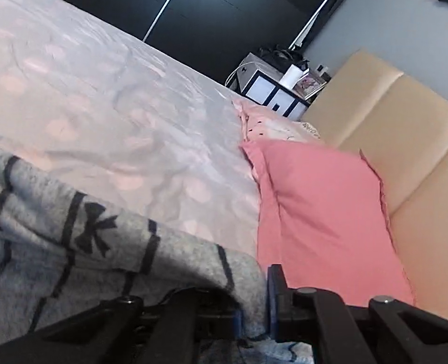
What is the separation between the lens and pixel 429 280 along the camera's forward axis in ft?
2.431

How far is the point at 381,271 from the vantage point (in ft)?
2.224

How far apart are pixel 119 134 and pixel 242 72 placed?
1.377 meters

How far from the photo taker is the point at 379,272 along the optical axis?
0.674m

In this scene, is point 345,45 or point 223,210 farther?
point 345,45

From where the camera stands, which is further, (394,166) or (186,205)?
(394,166)

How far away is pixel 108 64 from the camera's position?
41.32 inches

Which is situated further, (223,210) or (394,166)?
(394,166)

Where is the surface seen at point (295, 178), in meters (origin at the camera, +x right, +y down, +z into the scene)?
(0.182, -0.009, 0.901)

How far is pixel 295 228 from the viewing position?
763 mm

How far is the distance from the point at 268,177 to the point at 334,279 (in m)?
0.398

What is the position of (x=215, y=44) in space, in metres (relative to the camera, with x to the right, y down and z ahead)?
(-0.071, -0.958, 2.364)

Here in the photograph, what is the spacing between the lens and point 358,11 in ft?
6.439

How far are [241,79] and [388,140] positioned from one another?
1.046 m

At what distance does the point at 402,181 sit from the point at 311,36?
1758 mm

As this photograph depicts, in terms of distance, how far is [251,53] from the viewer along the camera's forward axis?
7.687 feet

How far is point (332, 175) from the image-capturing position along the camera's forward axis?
923mm

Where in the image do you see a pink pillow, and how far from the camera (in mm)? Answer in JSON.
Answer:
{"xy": [321, 221], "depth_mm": 767}
